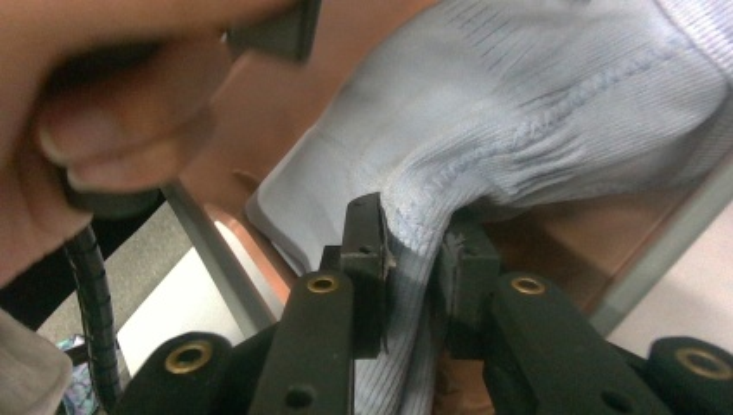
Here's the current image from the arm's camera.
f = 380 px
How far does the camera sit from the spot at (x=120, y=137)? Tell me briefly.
Seen from the camera, the spot at (x=120, y=137) lies at a depth of 8.5 centimeters.
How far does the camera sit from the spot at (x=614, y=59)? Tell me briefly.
Seen from the camera, the spot at (x=614, y=59) lies at a depth of 8.4 centimeters.
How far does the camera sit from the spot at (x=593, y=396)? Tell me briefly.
Seen from the camera, the spot at (x=593, y=396) lies at a depth of 4.8 centimeters.
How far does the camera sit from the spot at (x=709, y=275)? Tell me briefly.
Seen from the camera, the spot at (x=709, y=275) lies at a depth of 13.7 centimeters.
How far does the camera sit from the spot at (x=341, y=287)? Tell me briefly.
Seen from the camera, the spot at (x=341, y=287) lies at a depth of 7.0 centimeters.
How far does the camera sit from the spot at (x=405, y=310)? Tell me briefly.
Seen from the camera, the spot at (x=405, y=310) lies at a depth of 8.6 centimeters.
